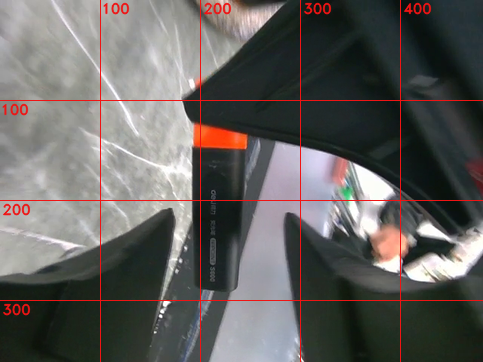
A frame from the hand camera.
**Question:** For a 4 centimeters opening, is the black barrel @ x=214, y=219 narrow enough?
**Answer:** Yes

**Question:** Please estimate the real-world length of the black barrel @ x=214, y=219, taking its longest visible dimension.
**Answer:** 8.2 centimeters or so.

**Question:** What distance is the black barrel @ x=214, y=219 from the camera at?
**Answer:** The black barrel @ x=214, y=219 sits about 14.4 centimeters away.

